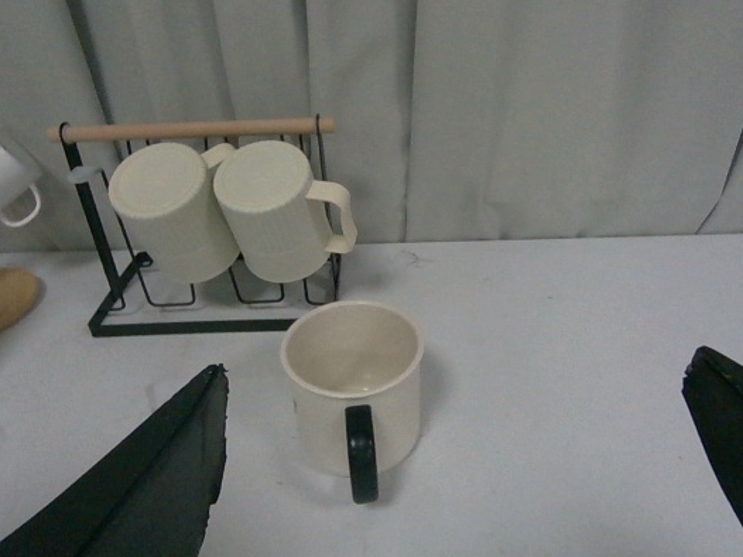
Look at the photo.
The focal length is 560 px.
- Left of the end effector or right of it, where's the cup seen at column 351, row 358? Answer in a sentence.
- In the photo, the cup seen at column 351, row 358 is found to the left of the gripper.
- how far forward along the approach axis is the cup seen at column 351, row 358 relative to the finger tips
[centimeters] Answer in a sentence.
- The remaining forward travel before the fingers are even with the cup seen at column 351, row 358 is 25.6 cm.
